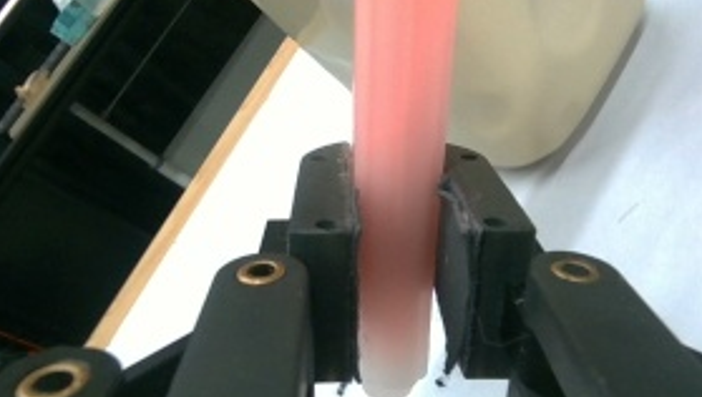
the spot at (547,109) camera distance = 16.2 centimeters
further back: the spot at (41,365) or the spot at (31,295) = The spot at (31,295)
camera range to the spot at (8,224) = 146.9 centimeters
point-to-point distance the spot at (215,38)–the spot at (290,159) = 147.3 centimeters
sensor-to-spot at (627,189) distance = 15.4 centimeters
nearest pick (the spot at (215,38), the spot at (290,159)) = The spot at (290,159)
